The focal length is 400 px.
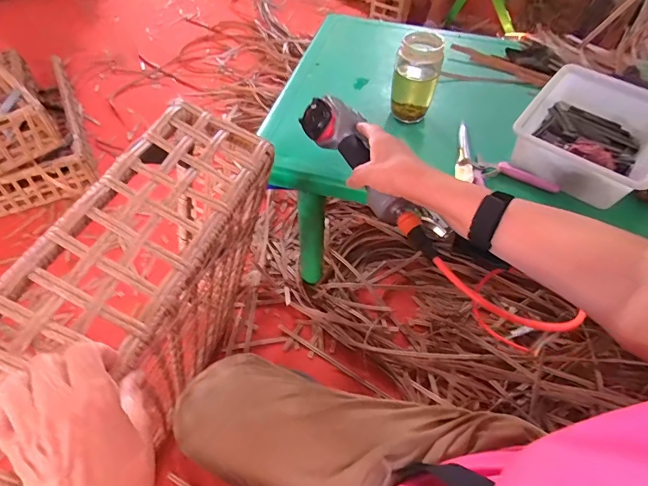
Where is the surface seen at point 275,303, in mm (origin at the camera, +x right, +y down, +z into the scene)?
(-126, 158, 1041)

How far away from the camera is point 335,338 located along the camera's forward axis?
3.269 feet

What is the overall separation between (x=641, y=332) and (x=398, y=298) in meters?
0.77

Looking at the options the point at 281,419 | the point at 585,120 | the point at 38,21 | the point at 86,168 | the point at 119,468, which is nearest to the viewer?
the point at 119,468

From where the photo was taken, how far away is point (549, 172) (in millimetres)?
649

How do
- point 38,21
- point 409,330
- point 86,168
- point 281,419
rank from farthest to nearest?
point 38,21 → point 86,168 → point 409,330 → point 281,419

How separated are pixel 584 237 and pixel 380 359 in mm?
683

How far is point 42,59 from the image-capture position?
1.72 meters

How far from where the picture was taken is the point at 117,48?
1.78m

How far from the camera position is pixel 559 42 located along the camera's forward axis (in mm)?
1073

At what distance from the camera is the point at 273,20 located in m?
2.01

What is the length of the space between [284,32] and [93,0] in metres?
0.99

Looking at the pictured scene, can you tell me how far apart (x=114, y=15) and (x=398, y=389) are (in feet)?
6.97

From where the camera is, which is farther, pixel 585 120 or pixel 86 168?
pixel 86 168

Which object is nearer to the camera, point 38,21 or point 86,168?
point 86,168

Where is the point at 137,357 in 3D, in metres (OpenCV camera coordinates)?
(-0.160, 0.099, 0.342)

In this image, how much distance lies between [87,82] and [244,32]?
748 millimetres

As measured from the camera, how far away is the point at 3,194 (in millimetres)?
1135

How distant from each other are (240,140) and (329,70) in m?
0.56

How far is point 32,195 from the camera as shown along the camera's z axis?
46.26 inches

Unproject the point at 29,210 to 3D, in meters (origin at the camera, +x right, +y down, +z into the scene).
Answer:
(-0.888, -0.097, 1.199)

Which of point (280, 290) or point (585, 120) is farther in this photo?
point (280, 290)

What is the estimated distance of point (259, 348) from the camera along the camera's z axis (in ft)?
3.13
